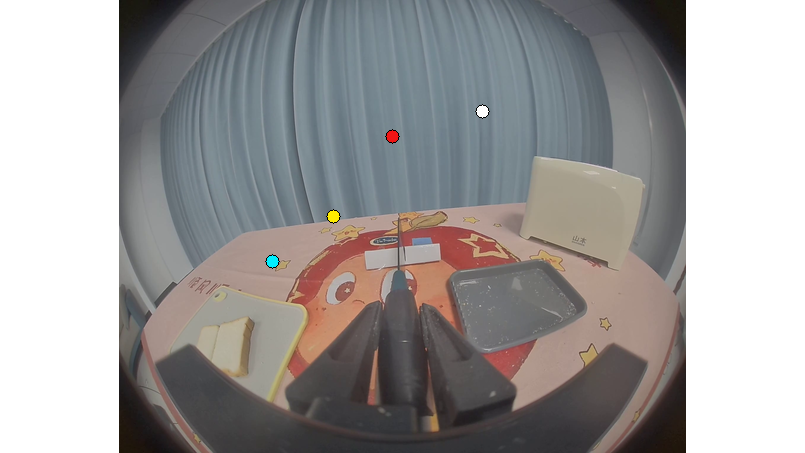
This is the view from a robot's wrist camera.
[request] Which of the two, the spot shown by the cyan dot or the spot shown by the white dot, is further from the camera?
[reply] The spot shown by the white dot
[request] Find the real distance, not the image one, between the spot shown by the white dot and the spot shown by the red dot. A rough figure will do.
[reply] 23 inches
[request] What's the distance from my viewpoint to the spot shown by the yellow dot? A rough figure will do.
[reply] 38 inches
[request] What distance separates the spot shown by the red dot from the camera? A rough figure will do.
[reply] 32 inches
